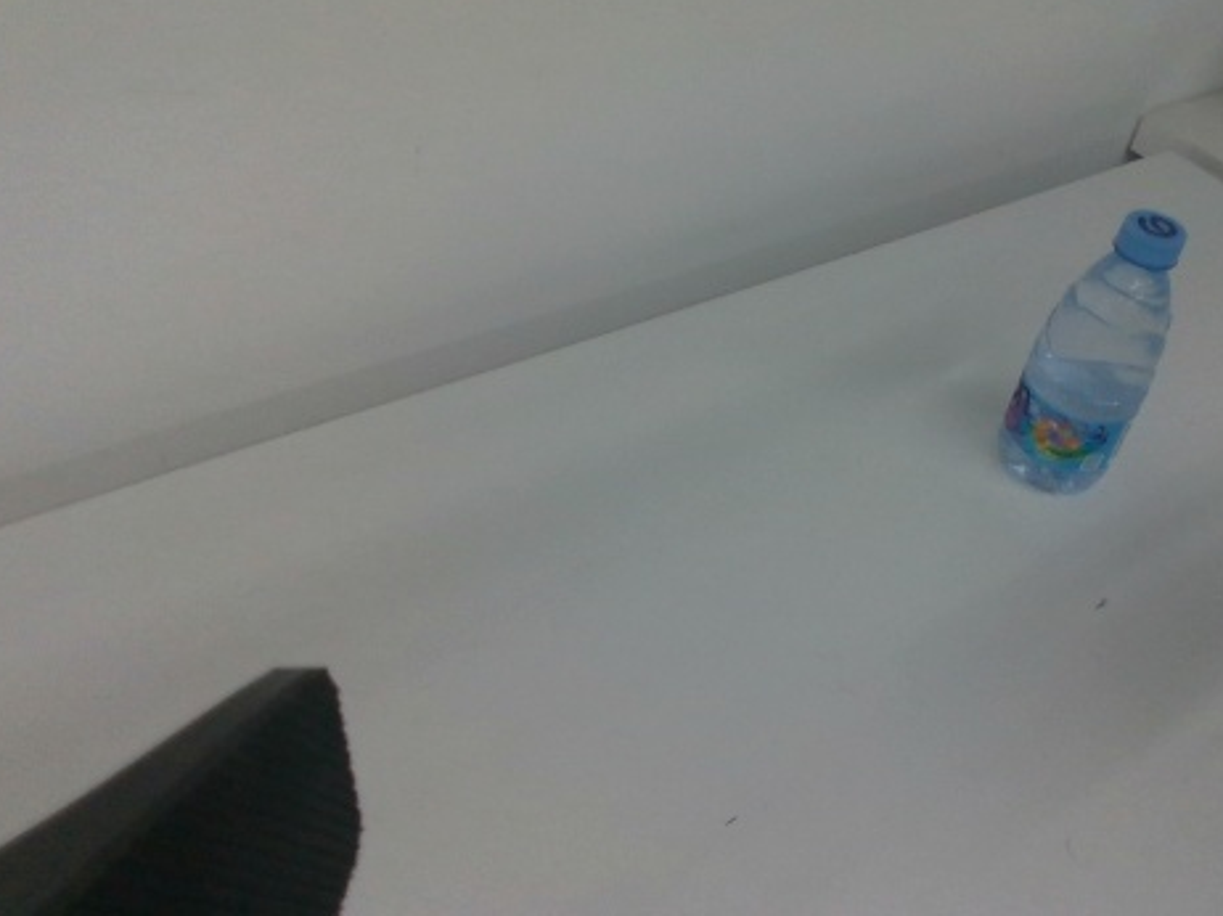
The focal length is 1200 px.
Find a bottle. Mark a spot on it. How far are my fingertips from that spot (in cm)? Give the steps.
Where the fingertips would meet: at (809, 751), depth ≈ 11.9 cm
Bottle: at (1099, 342), depth ≈ 60.0 cm
Forward = object depth - fingertip depth = 60.0 - 11.9 = 48.1 cm
Right of the fingertips ≈ 16.1 cm
Down from the fingertips ≈ -7.9 cm
Straight-line distance = √(forward² + right² + down²) = √(48.1² + 16.1² + (-7.9)²) = 51.3 cm
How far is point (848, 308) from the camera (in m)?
0.77
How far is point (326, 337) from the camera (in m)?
0.68
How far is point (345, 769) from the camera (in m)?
0.12
